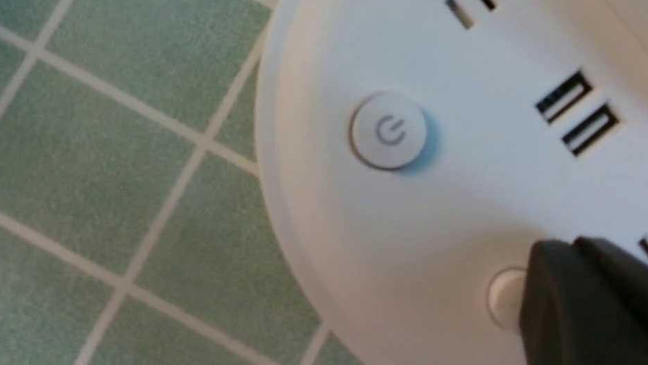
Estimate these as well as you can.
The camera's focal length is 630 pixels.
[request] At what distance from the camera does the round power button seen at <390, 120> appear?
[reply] Approx. 11.9 centimetres.
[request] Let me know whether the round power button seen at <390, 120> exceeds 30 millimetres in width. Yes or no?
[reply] No.
